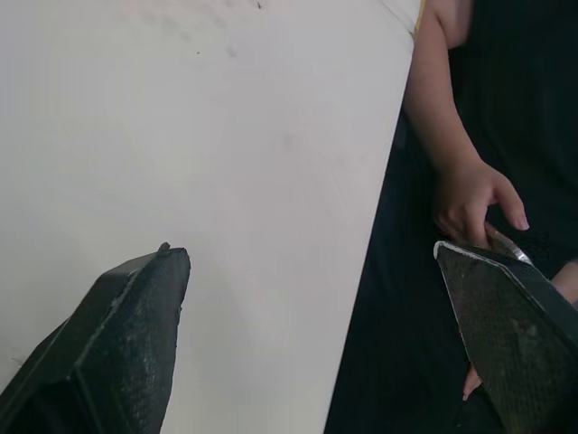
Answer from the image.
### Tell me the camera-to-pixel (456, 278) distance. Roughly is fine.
4 in

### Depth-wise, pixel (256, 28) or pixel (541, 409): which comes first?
Pixel (541, 409)

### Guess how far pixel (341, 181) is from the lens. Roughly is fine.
9 in

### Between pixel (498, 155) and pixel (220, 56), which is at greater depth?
Pixel (498, 155)

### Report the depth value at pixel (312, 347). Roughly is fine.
7 in

